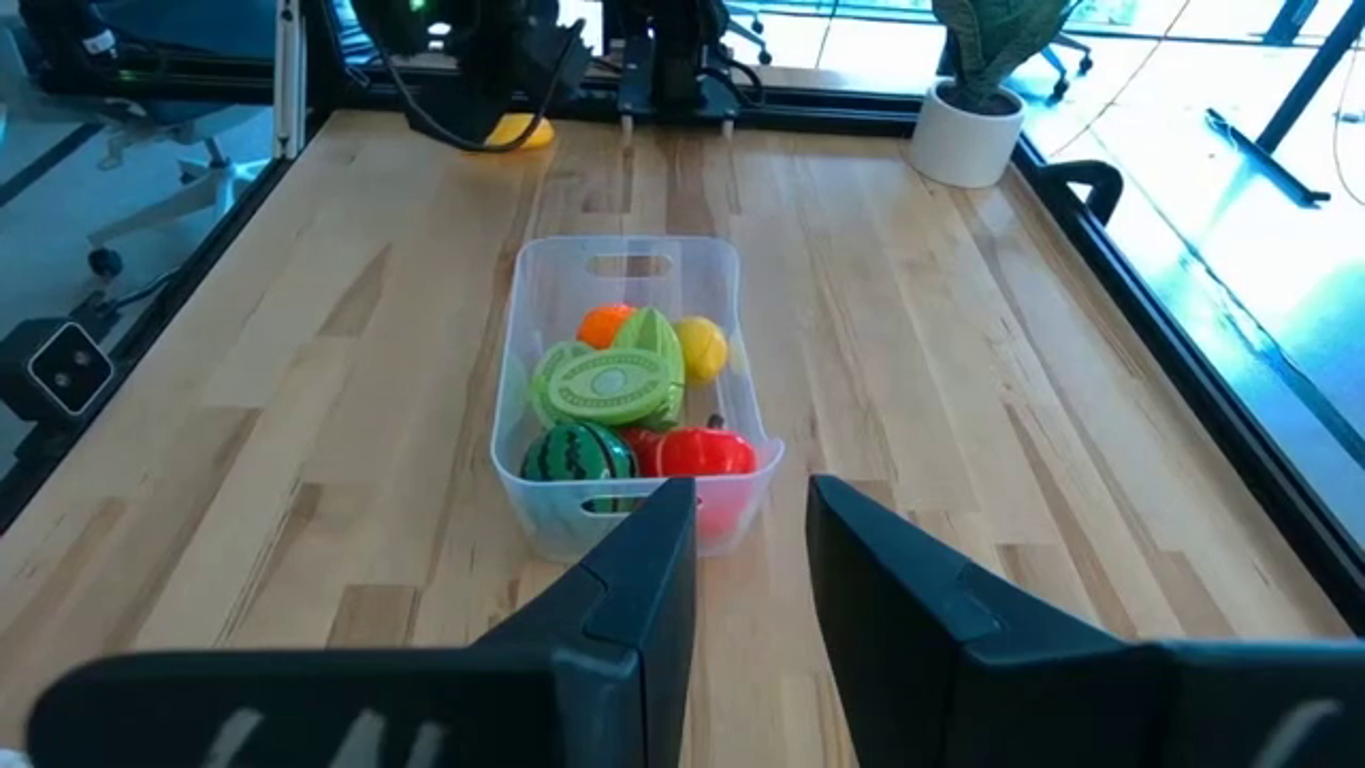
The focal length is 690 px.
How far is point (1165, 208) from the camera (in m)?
2.276
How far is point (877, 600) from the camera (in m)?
0.074
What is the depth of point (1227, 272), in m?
2.033
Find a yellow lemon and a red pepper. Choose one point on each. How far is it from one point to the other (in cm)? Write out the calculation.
Yellow lemon: pixel (698, 331), depth ≈ 40.5 cm
Red pepper: pixel (704, 451), depth ≈ 35.1 cm
Gap in the image plane ≈ 6.5 cm
Depth gap = 40.5 - 35.1 = 5.4 cm
Straight-line distance = √(gap in the image plane² + depth gap²) = √(6.5² + 5.4²) = 8.5 cm
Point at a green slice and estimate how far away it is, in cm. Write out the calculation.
Pixel: (608, 387)
Opposite edges: (549, 387), (668, 387)
Apparent span = 668 - 549 = 119 px
True span ≈ 6.7 cm
Depth = focal length × true span / apparent span = 690 × 6.7 / 119 = 38.8 cm
